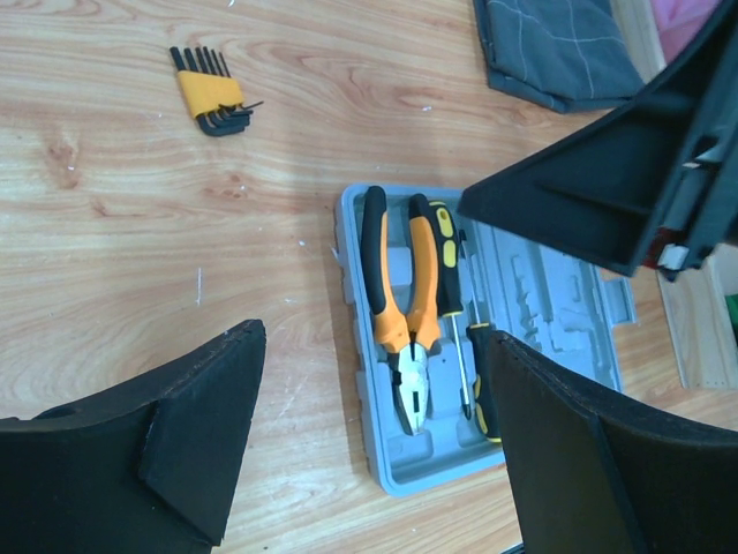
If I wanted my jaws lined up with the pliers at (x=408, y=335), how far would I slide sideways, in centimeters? right: 2.0 centimeters
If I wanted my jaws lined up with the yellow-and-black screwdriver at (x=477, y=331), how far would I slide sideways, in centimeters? right: 7.3 centimeters
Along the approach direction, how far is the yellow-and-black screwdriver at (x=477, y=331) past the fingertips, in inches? around 4.0 inches
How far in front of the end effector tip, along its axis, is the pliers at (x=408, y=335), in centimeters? around 8.1 centimeters
